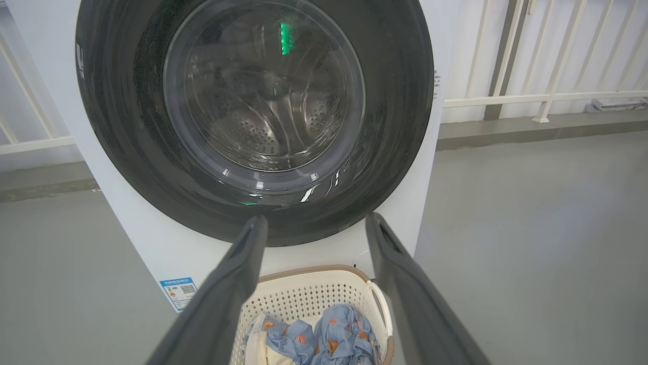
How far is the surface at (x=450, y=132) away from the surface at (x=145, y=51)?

about 1.475m

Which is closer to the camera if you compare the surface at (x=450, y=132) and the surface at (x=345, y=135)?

the surface at (x=345, y=135)

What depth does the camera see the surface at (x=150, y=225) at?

about 0.436m

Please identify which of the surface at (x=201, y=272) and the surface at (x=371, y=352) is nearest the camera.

the surface at (x=371, y=352)

